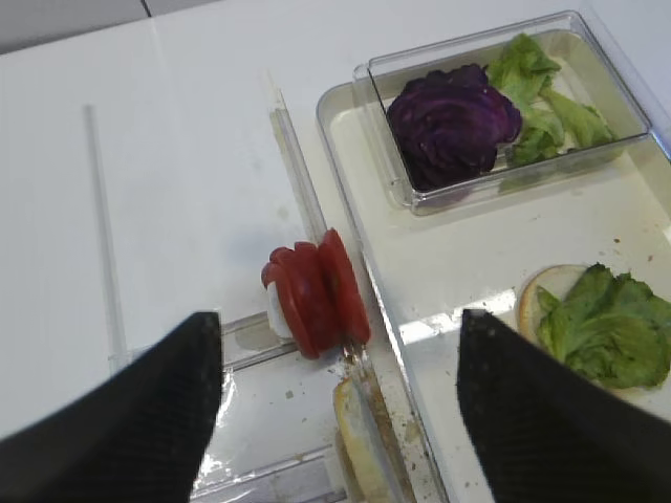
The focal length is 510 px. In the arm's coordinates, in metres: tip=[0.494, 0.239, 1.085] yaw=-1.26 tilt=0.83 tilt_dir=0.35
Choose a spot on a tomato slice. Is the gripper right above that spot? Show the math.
Tomato slice: pixel (337, 266)
Spot straight below the gripper: (348, 419)
Gap right in the picture: about -0.006 m
Gap up in the picture: about 0.096 m
Picture right, in the arm's axes = (cos(yaw), sin(yaw)) = (cos(-1.26), sin(-1.26)) = (0.306, -0.952)
Picture up, in the arm's axes = (-sin(yaw), cos(yaw)) = (0.952, 0.306)
Move = gap right * picture right + gap up * picture up = -0.006 * (0.306, -0.952) + 0.096 * (0.952, 0.306) = (0.090, 0.035) m
Goal = tip + move = (0.494, 0.239) + (0.090, 0.035) = (0.584, 0.274) m
Distance to move = sqrt(0.090^2 + 0.035^2) = 0.097 m
Lined up (within 0.02 m)? 0.097 >= 0.02, so no
